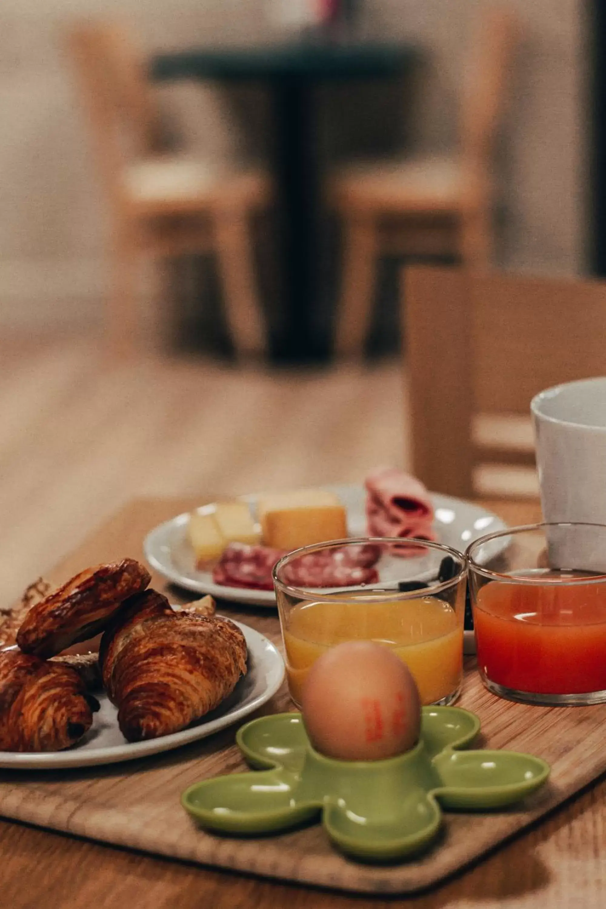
Question: Does a 4 inches opening suffice to grasp the boiled egg at (x=361, y=703) across its width?
A) Yes
B) No
Answer: A)

Question: Does a 5 inches opening suffice to grasp the croissant at (x=168, y=664) across its width?
A) No
B) Yes
Answer: B)

Question: Does a 1 inch opening suffice to grasp the glass of orange juice at (x=375, y=608) across its width?
A) Yes
B) No
Answer: B)

Question: What's your best estimate of how long the green flower-shaped egg holder at (x=361, y=786) is?
A) 44.4 inches
B) 5.4 inches
C) 22.0 inches
D) 10.9 inches
Answer: B)

